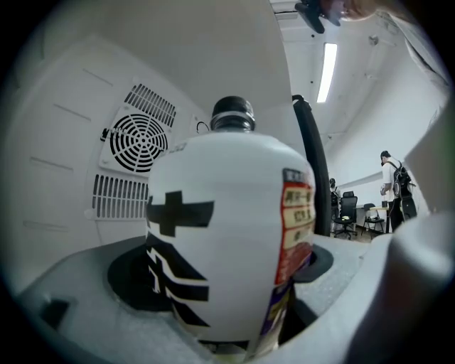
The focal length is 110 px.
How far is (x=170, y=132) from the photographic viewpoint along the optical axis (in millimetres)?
163

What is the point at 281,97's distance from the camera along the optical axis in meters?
0.181

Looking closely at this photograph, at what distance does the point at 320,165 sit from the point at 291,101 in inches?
6.07

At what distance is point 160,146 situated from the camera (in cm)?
14.3

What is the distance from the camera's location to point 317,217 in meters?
0.161

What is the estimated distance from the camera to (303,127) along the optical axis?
0.197 m

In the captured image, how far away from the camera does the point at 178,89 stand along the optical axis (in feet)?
0.536

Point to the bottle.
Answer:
(228, 241)

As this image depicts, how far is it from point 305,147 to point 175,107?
27.0cm

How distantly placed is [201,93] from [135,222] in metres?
0.252

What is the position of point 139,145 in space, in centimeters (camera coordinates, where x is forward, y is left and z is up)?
(11.4, 11.6, 4.6)

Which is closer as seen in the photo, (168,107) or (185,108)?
(168,107)

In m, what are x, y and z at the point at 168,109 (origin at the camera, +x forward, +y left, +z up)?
(0.156, 0.104, 0.126)

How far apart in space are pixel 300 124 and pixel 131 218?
348mm

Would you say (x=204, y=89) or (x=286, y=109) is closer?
(x=204, y=89)

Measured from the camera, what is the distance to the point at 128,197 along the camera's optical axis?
0.106 m

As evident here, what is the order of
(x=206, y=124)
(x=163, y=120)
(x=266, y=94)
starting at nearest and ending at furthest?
(x=163, y=120) < (x=266, y=94) < (x=206, y=124)

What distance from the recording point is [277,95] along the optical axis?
0.582 feet
